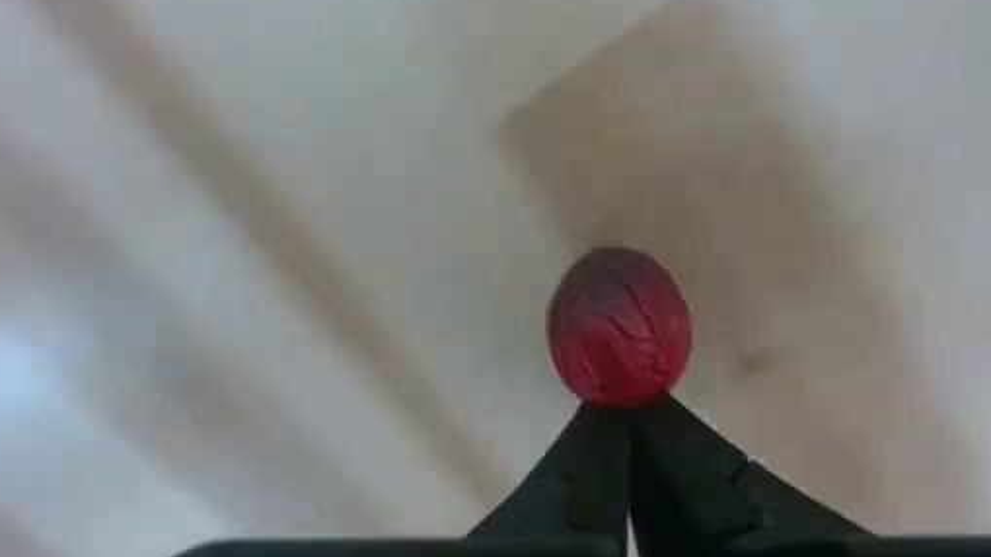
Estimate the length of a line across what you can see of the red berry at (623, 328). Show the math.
Real span ≈ 2.3 cm
Endpoints: (548, 328), (692, 328)
Span in the image = 692 − 548 = 144 px
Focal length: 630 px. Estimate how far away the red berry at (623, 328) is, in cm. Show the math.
Distance from the camera = focal length × real span / span in the image = 630 × 2.3 / 144 = 10.1 cm
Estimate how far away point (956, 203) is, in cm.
10.6
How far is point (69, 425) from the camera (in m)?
0.115
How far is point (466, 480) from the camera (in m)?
0.123
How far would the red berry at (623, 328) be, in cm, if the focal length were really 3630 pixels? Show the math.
Distance from the camera = focal length × real span / span in the image = 3630 × 2.3 / 144 = 58.0 cm
